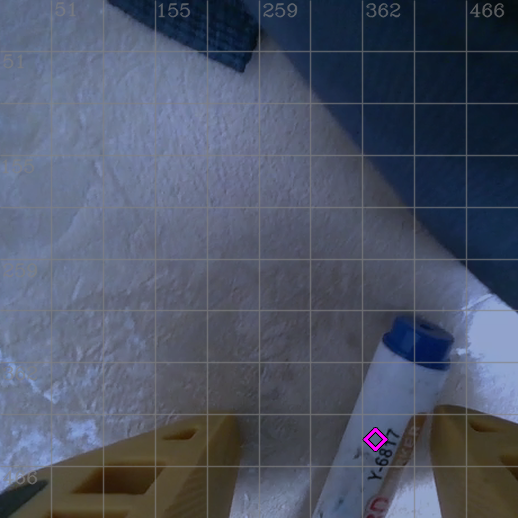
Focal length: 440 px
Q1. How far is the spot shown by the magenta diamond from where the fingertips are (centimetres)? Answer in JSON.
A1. {"value_cm": 1.2}

